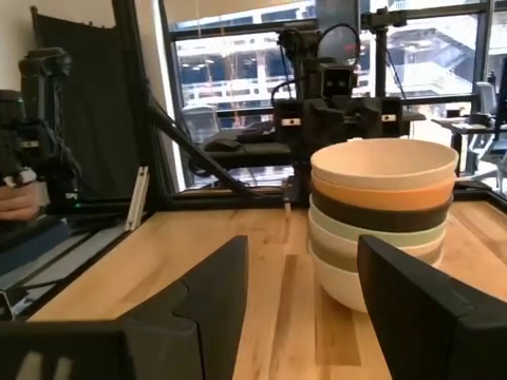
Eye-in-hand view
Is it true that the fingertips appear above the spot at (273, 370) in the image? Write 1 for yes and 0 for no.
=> 1
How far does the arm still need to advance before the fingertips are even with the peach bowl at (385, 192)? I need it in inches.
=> 6.8 inches
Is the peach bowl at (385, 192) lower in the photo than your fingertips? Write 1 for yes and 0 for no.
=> 0
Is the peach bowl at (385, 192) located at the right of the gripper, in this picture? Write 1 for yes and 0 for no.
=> 1
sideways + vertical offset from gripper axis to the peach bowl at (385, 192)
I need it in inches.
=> right 3.2 inches, down 1.9 inches
